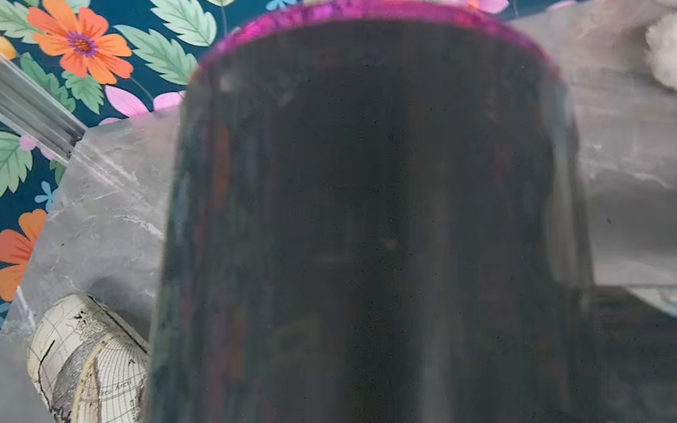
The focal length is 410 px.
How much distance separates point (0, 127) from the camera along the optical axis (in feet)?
1.57

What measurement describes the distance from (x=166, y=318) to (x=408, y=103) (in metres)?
0.05

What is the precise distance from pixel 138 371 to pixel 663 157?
14.05 inches

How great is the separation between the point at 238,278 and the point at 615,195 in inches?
10.34

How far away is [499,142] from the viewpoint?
63 millimetres

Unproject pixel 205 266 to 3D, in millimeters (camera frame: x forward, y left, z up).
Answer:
(67, 21, -8)

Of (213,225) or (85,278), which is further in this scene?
(85,278)

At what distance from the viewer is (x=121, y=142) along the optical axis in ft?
1.53

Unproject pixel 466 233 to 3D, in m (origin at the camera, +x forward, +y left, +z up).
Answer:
(0.059, -0.019, -0.003)

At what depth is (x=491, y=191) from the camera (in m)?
0.06

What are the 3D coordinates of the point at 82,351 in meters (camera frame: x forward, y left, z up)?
(0.285, 0.164, -0.086)

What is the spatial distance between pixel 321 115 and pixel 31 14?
483mm

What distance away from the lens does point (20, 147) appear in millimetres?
493

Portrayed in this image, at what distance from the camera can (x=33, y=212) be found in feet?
1.62

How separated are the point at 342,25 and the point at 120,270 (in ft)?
1.19

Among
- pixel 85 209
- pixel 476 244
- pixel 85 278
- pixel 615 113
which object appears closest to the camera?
pixel 476 244

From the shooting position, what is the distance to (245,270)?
0.207ft

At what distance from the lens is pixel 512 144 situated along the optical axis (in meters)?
0.06

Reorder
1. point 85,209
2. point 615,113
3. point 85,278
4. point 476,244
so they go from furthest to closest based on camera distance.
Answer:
point 85,209
point 85,278
point 615,113
point 476,244

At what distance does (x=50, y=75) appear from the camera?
477mm

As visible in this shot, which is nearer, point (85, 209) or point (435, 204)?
point (435, 204)

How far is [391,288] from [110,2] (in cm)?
44.8

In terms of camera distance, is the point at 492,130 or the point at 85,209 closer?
the point at 492,130
